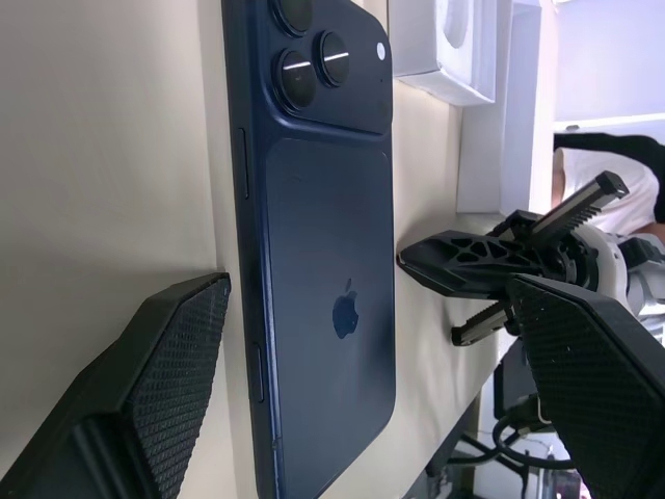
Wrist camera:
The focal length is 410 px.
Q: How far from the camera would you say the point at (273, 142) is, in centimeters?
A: Approximately 10.1 cm.
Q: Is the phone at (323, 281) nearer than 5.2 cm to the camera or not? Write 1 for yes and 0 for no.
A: 0
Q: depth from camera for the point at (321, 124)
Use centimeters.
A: Maybe 11.4 cm.
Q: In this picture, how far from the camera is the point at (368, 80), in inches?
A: Roughly 5.2 in from the viewpoint.
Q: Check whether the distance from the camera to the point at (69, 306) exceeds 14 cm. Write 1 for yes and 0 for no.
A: 0
